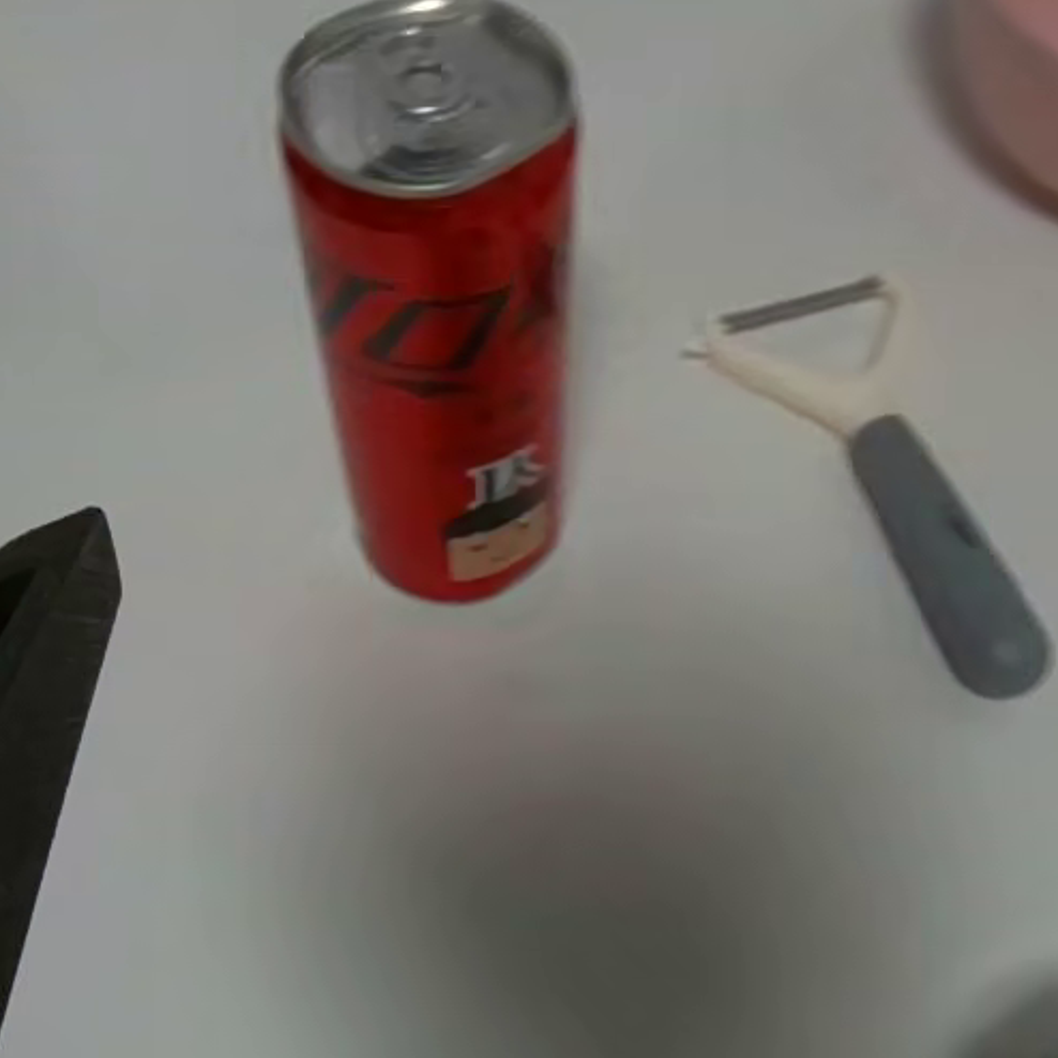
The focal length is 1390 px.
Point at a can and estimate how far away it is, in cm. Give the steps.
Position in the image: (429, 86)
Edges: (312, 306), (564, 289)
Span in pixels = sqrt((564 - 312)**2 + (306 - 289)**2) = 253 px
Real span ~ 5.0 cm
Distance = focal length * real span / span in pixels = 1390 * 5.0 / 253 = 27.5 cm
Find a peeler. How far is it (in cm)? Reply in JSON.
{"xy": [990, 639], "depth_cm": 35.2}
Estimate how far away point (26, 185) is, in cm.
44.4
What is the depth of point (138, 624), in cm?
36.8
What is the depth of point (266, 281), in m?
0.426
